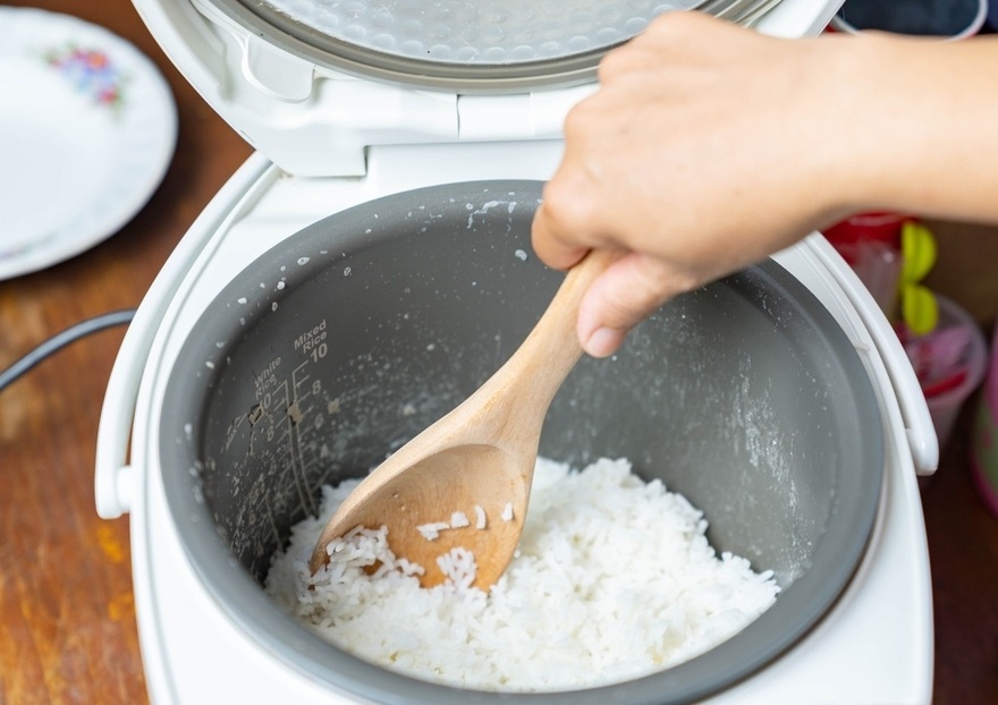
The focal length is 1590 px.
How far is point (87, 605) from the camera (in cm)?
60.2
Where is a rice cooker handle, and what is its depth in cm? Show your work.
Position in the image: (149, 329)
Endpoints: (98, 512), (258, 152)
Apparent span = √((258 - 98)² + (512 - 152)²) = 394 px
True span ≈ 13.0 cm
Depth = focal length · true span / apparent span = 1590 · 13.0 / 394 = 52.5 cm
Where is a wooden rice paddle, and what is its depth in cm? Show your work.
Position in the image: (474, 456)
Endpoints: (313, 571), (612, 256)
Apparent span = √((612 - 313)² + (571 - 256)²) = 434 px
True span ≈ 14.6 cm
Depth = focal length · true span / apparent span = 1590 · 14.6 / 434 = 53.5 cm
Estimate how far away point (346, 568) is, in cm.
55.6
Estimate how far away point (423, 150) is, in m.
0.563
